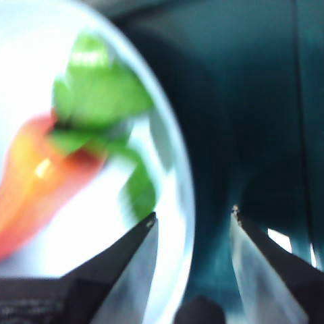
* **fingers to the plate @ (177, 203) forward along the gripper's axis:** 25 mm
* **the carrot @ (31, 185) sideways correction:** Left by 75 mm
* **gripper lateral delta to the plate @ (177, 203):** Left by 10 mm
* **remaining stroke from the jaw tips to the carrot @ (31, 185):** 20 mm
